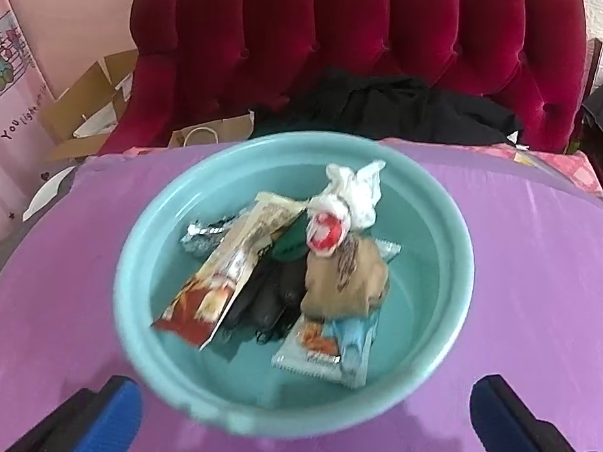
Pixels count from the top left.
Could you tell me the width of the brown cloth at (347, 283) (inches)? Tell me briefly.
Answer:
About 2.2 inches.
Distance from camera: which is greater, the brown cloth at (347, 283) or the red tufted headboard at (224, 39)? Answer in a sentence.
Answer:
The red tufted headboard is the more distant one.
